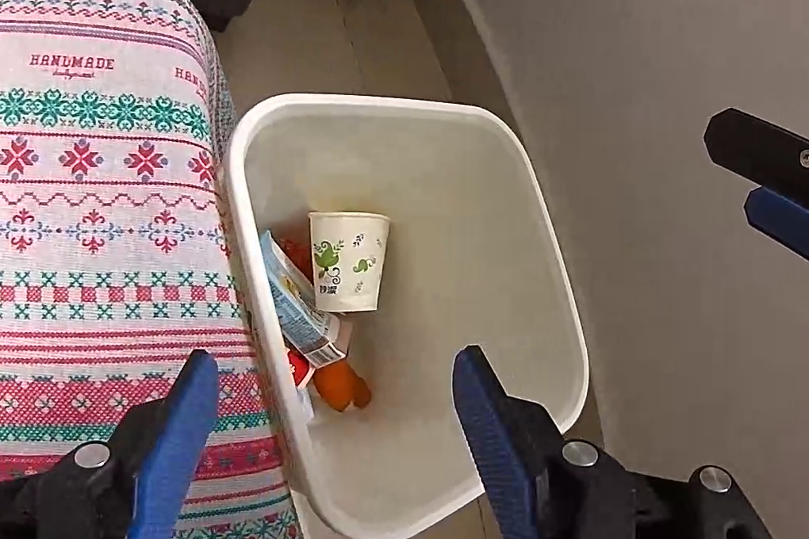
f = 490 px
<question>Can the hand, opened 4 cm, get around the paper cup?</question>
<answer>No</answer>
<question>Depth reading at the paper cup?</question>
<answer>39.5 cm</answer>
